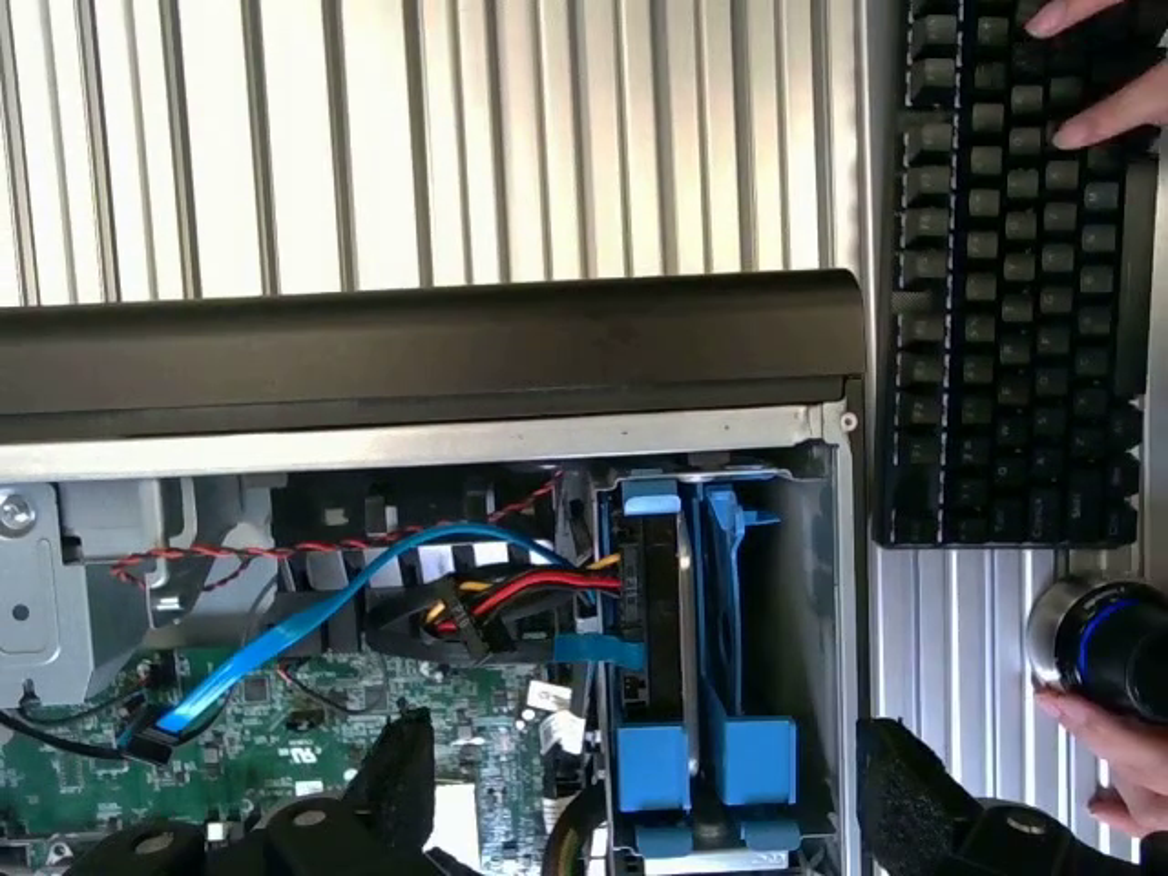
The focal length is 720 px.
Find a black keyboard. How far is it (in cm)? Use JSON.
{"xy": [1015, 318], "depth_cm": 33.3}
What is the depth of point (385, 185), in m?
0.358
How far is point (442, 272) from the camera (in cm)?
36.2
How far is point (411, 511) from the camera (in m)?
0.262
